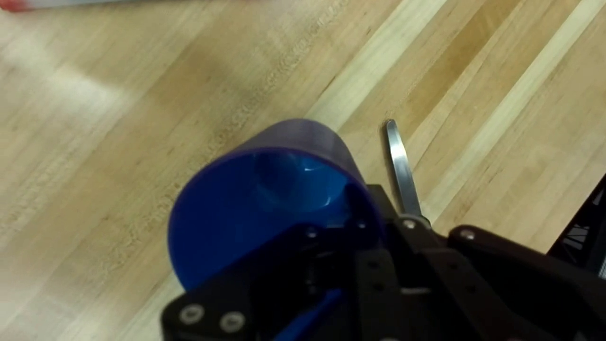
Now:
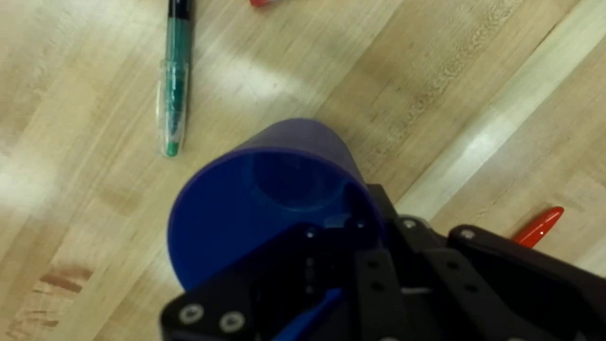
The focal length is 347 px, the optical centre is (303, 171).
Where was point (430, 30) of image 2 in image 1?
[227, 67]
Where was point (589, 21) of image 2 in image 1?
[360, 77]
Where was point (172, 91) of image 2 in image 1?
out of view
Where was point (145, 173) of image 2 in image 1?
out of view
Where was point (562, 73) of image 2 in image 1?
[343, 119]
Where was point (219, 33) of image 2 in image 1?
out of view
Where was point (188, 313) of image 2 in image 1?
on the gripper
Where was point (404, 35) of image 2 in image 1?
[201, 69]
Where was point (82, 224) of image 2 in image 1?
out of view
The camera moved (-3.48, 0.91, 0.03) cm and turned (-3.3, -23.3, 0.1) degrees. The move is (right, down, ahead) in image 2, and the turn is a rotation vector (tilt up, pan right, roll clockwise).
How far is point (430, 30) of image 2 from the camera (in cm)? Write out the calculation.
Same point in image 1: (227, 67)
Lens distortion: small
Corrected for the turn = (227, 67) rotated by (3.3, 23.3, -0.1) degrees = (370, 45)
Shift in x = 370 − 430 = -60 px
Pixels from centre = 370 − 303 = 67 px
Depth = (focal length × move right − pixels from centre × move ahead) ÷ shift = (347 × (-3.48) − 67 × 0.03) ÷ (-60) = (-1207.56 − 2.01) ÷ (-60) = -1209.57 ÷ (-60) = 20.2 cm
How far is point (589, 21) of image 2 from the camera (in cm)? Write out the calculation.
Same point in image 1: (360, 77)
Lens distortion: small
Corrected for the turn = (360, 77) rotated by (3.3, 23.3, -0.1) degrees = (528, 36)
Shift in x = 528 − 589 = -61 px
Pixels from centre = 528 − 303 = 225 px
Depth = (focal length × move right − pixels from centre × move ahead) ÷ shift = (347 × (-3.48) − 225 × 0.03) ÷ (-61) = (-1207.56 − 6.75) ÷ (-61) = -1214.31 ÷ (-61) = 19.9 cm
